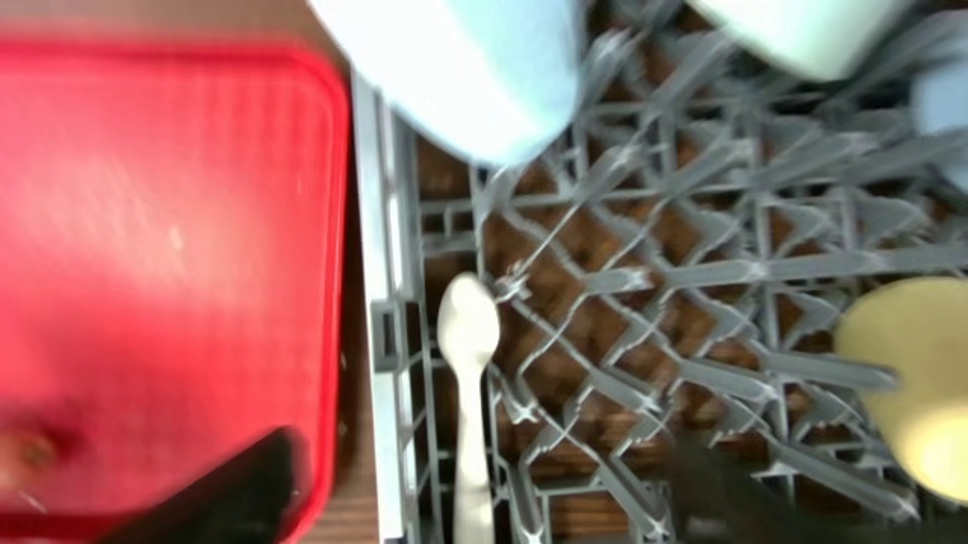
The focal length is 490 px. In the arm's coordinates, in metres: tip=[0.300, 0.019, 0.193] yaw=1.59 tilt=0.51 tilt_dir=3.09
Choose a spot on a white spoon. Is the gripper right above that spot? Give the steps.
White spoon: pixel (472, 395)
Going straight down, the gripper lands at: (467, 360)
Offset right in the image ≈ 0.003 m
Offset up in the image ≈ -0.019 m
Image right, in the arm's axes = (cos(yaw), sin(yaw)) = (cos(1.59), sin(1.59)) = (-0.019, 1.000)
Image up, in the arm's axes = (-sin(yaw), cos(yaw)) = (-1.000, -0.019)
Move = offset right × image right + offset up × image up = 0.003 × (-0.019, 1.000) + (-0.019) × (-1.000, -0.019) = (0.019, 0.003) m
New position = tip + move = (0.300, 0.019) + (0.019, 0.003) = (0.319, 0.022) m
Distance to move = √(0.019² + 0.003²) = 0.019 m
Lined up (within 0.02 m)? 0.019 < 0.02, so yes
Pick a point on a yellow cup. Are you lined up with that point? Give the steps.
Yellow cup: pixel (908, 384)
Going straight down, the gripper lands at: (467, 360)
Offset right in the image ≈ 0.188 m
Offset up in the image ≈ -0.004 m
Image right, in the arm's axes = (cos(yaw), sin(yaw)) = (cos(1.59), sin(1.59)) = (-0.019, 1.000)
Image up, in the arm's axes = (-sin(yaw), cos(yaw)) = (-1.000, -0.019)
Move = offset right × image right + offset up × image up = 0.188 × (-0.019, 1.000) + (-0.004) × (-1.000, -0.019) = (0.000, 0.188) m
New position = tip + move = (0.300, 0.019) + (0.000, 0.188) = (0.300, 0.207) m
Distance to move = √(0.000² + 0.188²) = 0.188 m
Lined up (within 0.02 m)? 0.188 ≥ 0.02, so no
